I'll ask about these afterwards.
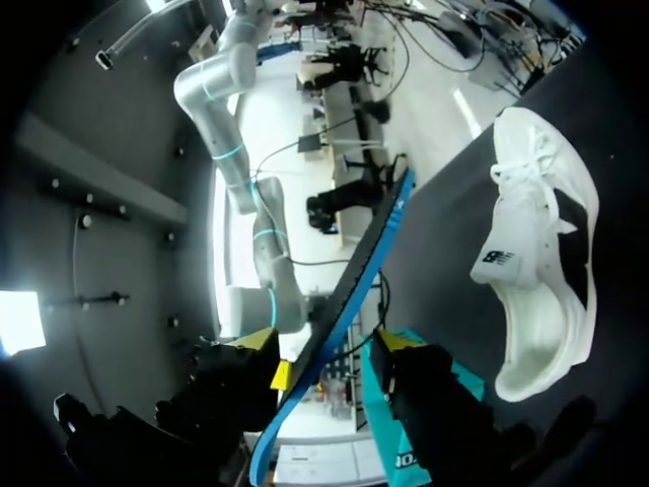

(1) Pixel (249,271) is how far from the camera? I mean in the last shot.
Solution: 3.21 metres
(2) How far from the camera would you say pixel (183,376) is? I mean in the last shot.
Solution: 2.28 metres
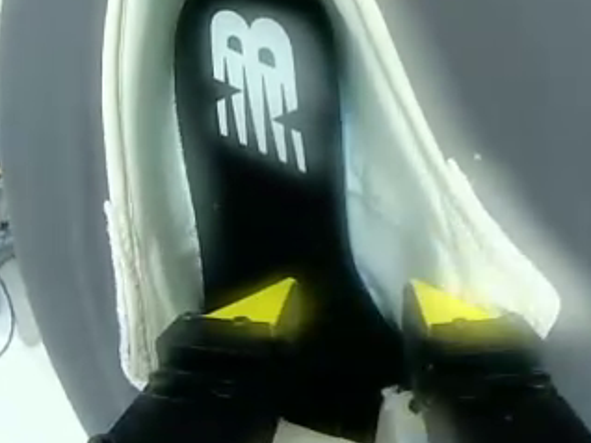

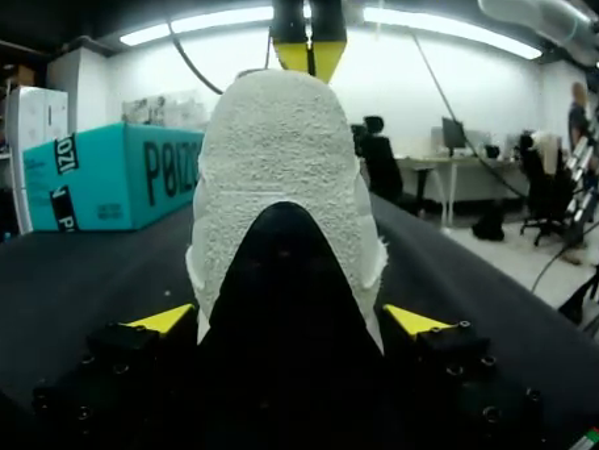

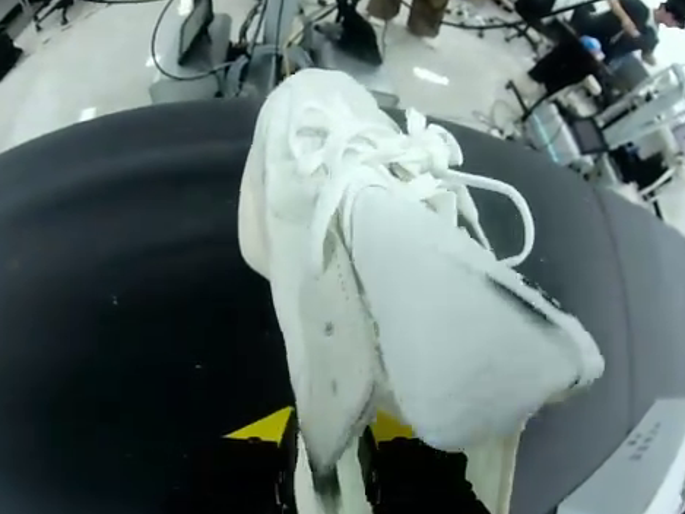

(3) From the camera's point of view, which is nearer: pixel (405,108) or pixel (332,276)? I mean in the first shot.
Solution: pixel (405,108)
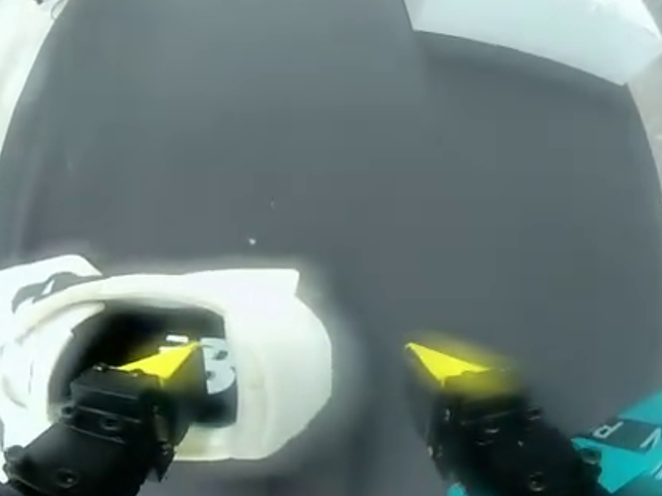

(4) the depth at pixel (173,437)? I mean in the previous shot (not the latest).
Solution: 0.13 metres
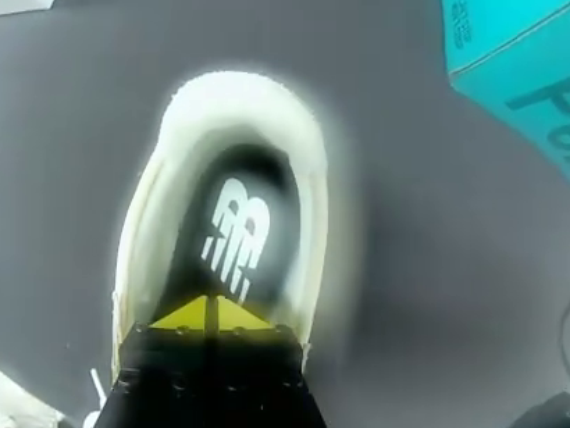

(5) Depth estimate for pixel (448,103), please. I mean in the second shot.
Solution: 0.16 metres
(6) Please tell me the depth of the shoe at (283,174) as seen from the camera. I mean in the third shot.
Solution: 0.08 metres
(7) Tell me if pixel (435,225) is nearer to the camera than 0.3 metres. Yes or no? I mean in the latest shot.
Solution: yes
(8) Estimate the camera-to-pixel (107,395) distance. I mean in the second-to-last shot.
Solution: 0.06 metres
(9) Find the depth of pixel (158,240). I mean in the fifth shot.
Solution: 0.20 metres
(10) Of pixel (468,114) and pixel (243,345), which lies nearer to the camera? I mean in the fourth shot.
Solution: pixel (243,345)
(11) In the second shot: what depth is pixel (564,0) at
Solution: 0.14 metres
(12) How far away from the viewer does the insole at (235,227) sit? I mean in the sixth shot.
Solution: 0.13 metres
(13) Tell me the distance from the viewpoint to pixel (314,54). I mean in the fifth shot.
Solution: 0.22 metres
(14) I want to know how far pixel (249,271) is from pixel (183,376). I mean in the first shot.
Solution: 2.08 metres
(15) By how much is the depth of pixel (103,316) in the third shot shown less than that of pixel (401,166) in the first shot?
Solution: 2.08 metres
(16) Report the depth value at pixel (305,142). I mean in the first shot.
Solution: 3.03 metres
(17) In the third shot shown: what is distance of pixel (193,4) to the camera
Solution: 2.39 metres
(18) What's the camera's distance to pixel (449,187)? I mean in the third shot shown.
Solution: 2.92 metres
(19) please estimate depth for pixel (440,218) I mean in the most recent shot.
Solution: 0.20 metres
